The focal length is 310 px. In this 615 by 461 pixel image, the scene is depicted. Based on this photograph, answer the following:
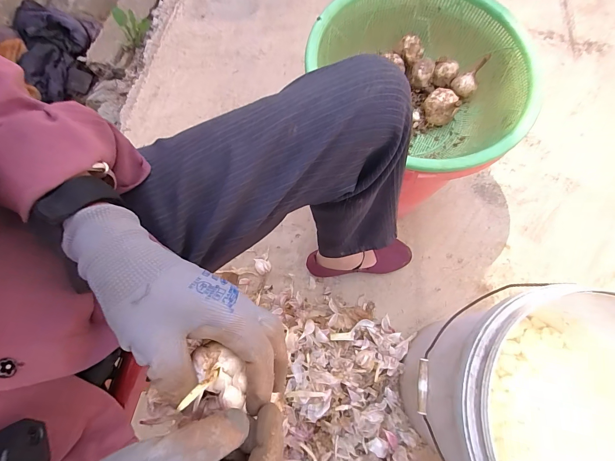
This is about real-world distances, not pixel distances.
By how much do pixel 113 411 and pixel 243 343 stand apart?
18.9 cm

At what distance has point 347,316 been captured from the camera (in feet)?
2.200

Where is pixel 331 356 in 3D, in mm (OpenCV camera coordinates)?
(46, 245, 609)

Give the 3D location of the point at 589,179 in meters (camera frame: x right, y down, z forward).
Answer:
(0.753, -0.137, 0.833)

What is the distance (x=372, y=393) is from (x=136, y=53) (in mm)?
1182

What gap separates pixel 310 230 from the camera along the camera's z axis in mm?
756

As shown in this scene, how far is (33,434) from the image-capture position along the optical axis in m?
0.199

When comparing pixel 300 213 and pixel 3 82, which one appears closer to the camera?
pixel 3 82

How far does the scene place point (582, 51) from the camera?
1001mm

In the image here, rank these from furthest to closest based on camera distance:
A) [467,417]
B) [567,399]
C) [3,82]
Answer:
[567,399]
[467,417]
[3,82]

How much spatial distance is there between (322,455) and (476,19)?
0.838 m

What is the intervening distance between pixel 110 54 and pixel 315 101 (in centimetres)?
110.0

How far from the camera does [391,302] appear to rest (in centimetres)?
71.2

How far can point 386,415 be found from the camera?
60.8 centimetres

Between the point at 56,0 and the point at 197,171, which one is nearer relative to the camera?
the point at 197,171

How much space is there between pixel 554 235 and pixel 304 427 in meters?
0.731

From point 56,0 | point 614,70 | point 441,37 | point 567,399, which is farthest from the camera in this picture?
point 56,0

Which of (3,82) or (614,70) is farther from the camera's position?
(614,70)

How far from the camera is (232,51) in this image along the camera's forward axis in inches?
35.78

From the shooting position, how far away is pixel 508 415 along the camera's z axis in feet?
1.589

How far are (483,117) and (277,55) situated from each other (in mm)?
602

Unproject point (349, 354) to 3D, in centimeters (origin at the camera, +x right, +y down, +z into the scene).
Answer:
(8.4, 24.9, 62.6)

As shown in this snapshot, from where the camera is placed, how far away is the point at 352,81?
277mm
